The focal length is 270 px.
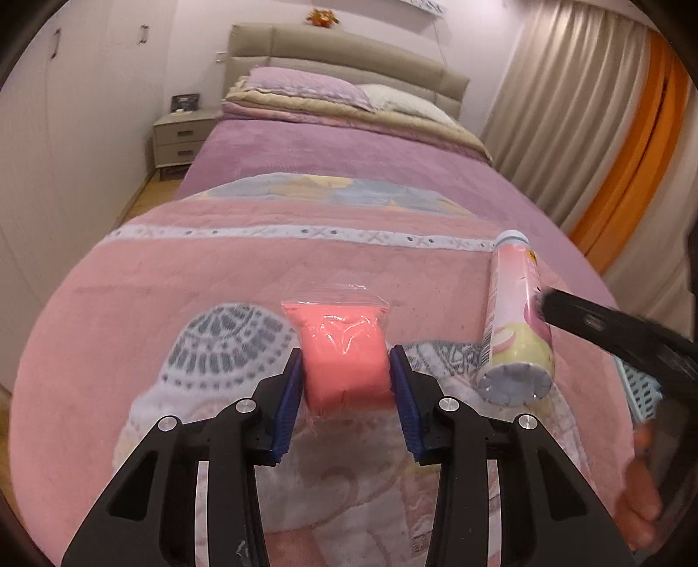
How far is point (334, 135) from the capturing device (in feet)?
3.468

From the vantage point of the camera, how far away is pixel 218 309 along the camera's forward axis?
14.6 cm

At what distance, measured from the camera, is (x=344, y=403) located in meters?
0.100

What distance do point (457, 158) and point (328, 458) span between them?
1.647m

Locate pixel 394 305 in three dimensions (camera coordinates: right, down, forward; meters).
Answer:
(0.031, 0.012, 0.185)

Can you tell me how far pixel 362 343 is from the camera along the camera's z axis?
11.5 centimetres

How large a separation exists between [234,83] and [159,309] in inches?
73.80

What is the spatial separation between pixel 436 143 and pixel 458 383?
164.6 cm

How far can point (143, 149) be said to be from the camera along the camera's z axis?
4.004ft

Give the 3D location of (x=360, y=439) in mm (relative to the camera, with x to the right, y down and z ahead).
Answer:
(6, 76, 121)

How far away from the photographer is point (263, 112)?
1.034m

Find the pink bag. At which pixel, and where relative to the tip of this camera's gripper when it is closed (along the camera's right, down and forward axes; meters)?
(344, 349), offset (-0.002, -0.009, -0.018)

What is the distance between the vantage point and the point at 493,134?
2.003 m

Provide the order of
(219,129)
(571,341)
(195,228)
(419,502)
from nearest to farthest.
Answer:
1. (419,502)
2. (195,228)
3. (571,341)
4. (219,129)

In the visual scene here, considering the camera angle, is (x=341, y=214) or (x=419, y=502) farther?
(x=341, y=214)

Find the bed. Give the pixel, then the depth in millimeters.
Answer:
(332,152), 891 millimeters

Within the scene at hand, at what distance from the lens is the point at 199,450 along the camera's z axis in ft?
0.189

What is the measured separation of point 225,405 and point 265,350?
0.038m

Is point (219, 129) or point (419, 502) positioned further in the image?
point (219, 129)
